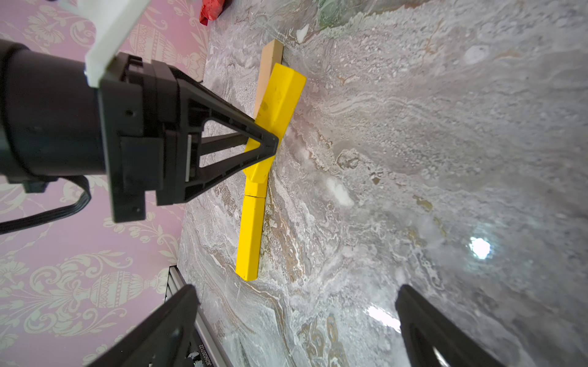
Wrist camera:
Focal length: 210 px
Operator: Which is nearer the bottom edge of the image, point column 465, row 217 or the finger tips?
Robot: the finger tips
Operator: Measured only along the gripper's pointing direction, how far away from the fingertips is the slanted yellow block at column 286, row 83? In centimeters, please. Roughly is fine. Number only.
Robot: 11
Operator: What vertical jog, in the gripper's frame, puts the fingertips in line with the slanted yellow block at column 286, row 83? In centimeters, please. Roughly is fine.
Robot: 8 up
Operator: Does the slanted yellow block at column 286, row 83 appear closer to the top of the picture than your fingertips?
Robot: yes
